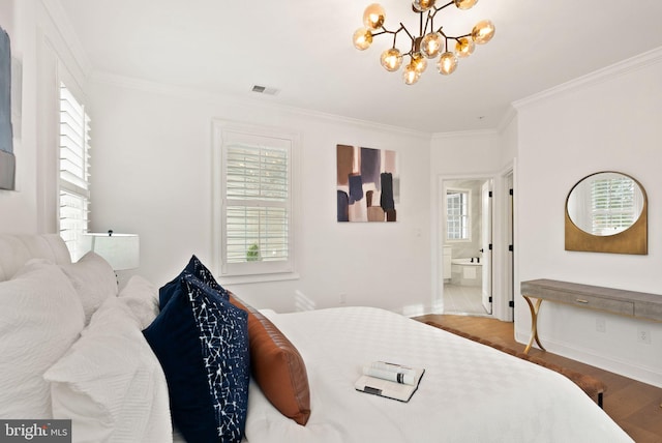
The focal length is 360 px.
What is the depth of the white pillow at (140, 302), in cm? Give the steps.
Edge pixels: (128, 279), (155, 318)
Real span ~ 21.0 cm
Apparent span = sqrt((155 - 128)**2 + (318 - 279)**2) = 47 px
Depth = focal length * real span / apparent span = 360 * 21.0 / 47 = 160.9 cm
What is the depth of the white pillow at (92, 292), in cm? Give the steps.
Edge pixels: (62, 266), (87, 324)
Real span ~ 27.0 cm
Apparent span = sqrt((87 - 62)**2 + (324 - 266)**2) = 63 px
Depth = focal length * real span / apparent span = 360 * 27.0 / 63 = 154.3 cm
